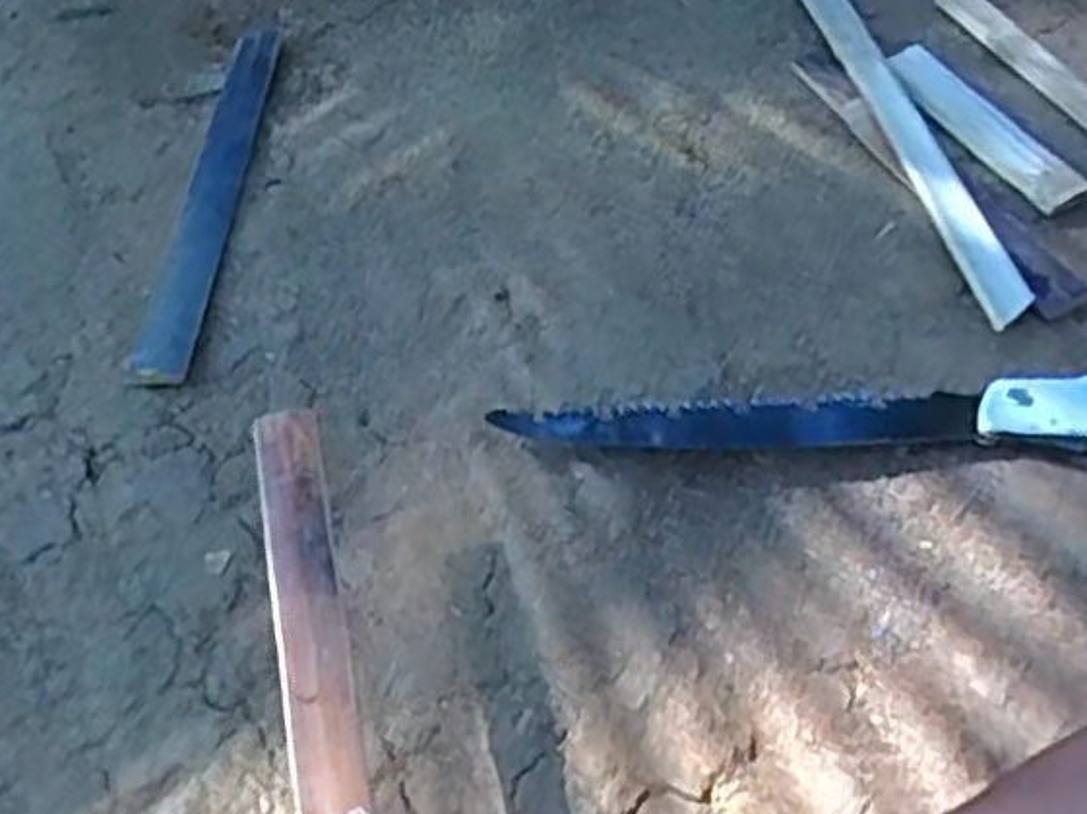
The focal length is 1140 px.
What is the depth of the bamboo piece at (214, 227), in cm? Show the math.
Endpoints: (272, 29), (151, 386)
Actual size ≈ 27.9 cm
Apparent size = √((272 - 151)² + (386 - 29)²) = 377 px
Distance = focal length · actual size / apparent size = 1140 · 27.9 / 377 = 84.4 cm
